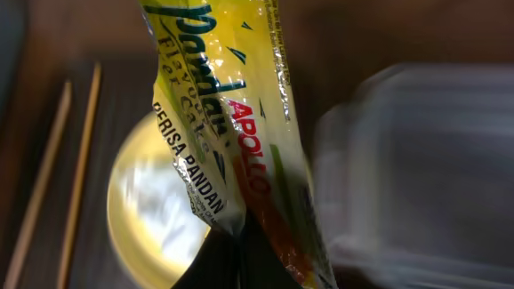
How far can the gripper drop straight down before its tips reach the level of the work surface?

18.4 cm

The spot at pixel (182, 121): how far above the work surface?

21.0 cm

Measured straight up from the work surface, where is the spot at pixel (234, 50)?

21.5 cm

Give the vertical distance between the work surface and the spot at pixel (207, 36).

21.8 cm

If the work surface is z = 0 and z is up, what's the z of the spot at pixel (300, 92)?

0.0 cm

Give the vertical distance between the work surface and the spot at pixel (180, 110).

21.1 cm

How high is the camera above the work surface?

28.4 cm

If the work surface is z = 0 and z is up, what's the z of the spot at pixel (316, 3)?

0.0 cm

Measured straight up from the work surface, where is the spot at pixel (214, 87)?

21.1 cm

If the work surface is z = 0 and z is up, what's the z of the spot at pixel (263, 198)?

19.2 cm

